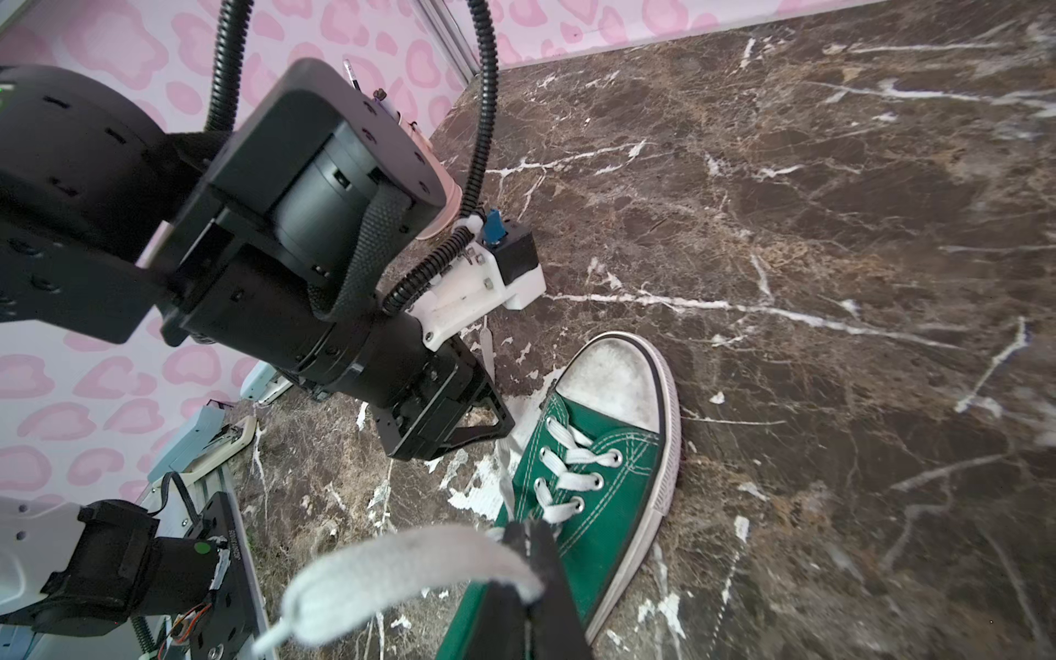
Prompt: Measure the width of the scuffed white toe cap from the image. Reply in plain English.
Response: It measures about 57 mm.

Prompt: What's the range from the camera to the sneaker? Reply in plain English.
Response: Around 211 mm.

